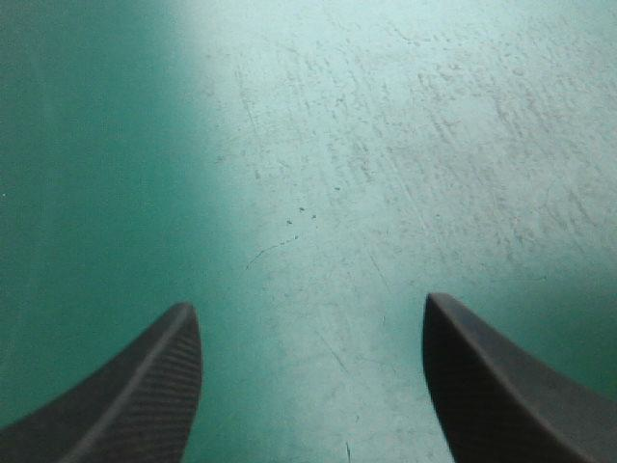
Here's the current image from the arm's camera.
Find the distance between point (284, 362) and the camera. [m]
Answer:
Around 0.258 m.
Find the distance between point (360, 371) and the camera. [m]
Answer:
Around 0.253 m.
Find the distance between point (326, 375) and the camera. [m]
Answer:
Around 0.253 m.
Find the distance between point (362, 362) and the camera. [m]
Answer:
Around 0.256 m.
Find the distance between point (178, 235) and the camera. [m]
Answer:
Around 0.313 m.
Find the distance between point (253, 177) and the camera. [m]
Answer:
Around 0.342 m.
